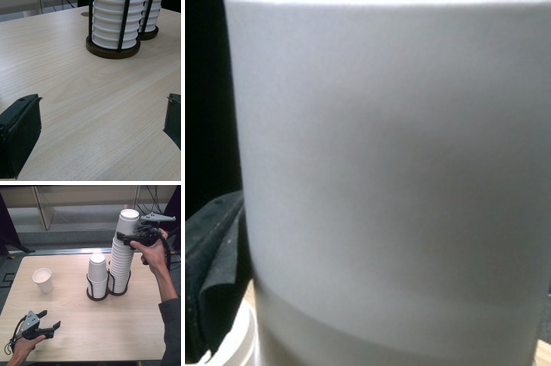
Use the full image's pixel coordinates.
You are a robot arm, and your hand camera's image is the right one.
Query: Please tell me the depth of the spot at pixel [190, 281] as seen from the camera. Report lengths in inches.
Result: ~2.5 in.
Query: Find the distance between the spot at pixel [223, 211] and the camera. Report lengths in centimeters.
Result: ~8.2 cm.
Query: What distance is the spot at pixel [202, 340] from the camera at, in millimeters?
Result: ~69 mm.
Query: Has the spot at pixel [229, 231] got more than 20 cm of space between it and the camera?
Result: No.
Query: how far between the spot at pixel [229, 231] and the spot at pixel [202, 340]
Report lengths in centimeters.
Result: ~2.4 cm.
